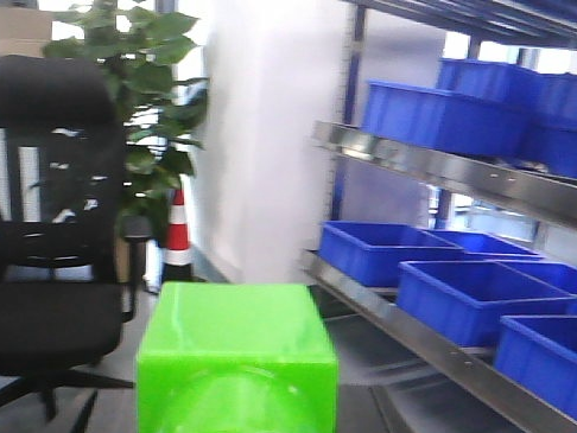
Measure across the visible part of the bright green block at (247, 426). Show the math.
Real span ~ 2.9 cm
Opposite edges: (137, 426), (334, 427)
Span in the image = sqrt((334 - 137)**2 + (427 - 426)**2) = 197 px
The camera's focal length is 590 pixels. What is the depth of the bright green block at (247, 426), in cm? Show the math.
Distance = focal length * real span / span in the image = 590 * 2.9 / 197 = 8.7 cm
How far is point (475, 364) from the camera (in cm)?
163.7
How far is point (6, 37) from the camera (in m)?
2.301
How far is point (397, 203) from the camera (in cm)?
257.2
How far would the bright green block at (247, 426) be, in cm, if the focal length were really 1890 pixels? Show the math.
Distance = focal length * real span / span in the image = 1890 * 2.9 / 197 = 27.8 cm
